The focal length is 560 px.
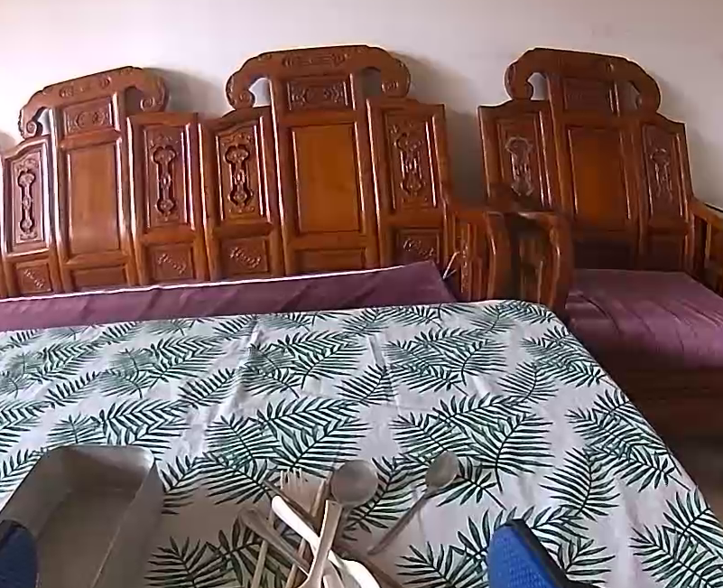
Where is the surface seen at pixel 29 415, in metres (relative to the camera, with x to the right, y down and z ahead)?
(-0.440, 0.153, 0.633)

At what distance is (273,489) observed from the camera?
502 mm

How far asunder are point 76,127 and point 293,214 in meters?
0.752

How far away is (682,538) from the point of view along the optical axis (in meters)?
0.409

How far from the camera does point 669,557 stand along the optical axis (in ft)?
1.276

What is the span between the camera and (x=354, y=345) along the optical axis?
0.814 metres

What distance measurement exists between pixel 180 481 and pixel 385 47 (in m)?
1.414

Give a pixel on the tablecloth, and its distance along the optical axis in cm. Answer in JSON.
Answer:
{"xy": [356, 378], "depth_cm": 71.6}

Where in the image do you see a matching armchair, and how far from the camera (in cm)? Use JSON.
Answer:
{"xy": [627, 216], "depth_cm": 156.5}

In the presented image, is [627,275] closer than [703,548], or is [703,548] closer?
[703,548]

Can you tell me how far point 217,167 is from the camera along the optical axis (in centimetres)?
156.2

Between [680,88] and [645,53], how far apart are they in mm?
166

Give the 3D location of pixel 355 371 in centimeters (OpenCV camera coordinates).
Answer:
(-0.8, 10.3, 73.5)

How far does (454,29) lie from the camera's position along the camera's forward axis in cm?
153.2

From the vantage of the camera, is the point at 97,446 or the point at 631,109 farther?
the point at 631,109

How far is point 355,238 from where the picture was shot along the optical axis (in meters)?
1.579

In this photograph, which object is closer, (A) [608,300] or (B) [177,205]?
(A) [608,300]

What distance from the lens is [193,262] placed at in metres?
1.581

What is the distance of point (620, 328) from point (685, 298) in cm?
38.4
